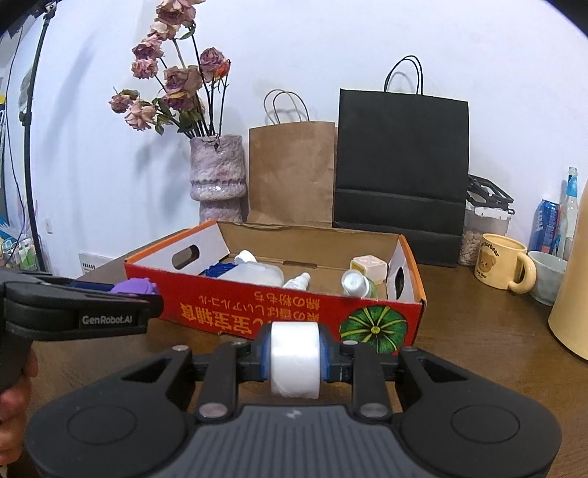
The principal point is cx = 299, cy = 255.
Q1. Report x, y, z in centimetres for the white tape roll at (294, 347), relative to the camera, with axes x right, y up, z forward.
A1. 0.0, -3.1, 10.2

Q2. Give me the signed offset of the yellow bear mug from the camera along each of the axes x right, y up, z forward, in centimetres.
A2. 35.4, 1.0, 36.7

